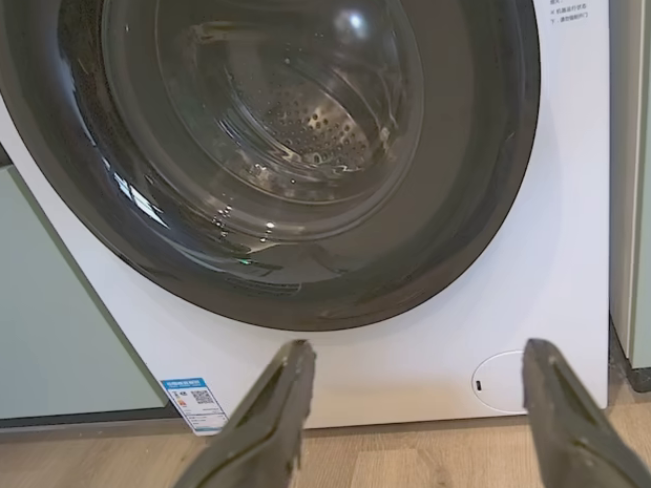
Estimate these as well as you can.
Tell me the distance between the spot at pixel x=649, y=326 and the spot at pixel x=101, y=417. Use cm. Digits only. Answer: 81.4
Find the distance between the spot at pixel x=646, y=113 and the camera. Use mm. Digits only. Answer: 440
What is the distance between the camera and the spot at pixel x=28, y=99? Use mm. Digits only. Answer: 529
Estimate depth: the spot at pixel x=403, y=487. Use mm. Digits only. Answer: 643
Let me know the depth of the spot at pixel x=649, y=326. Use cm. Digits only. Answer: 54.9
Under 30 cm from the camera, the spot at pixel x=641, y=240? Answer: Nope
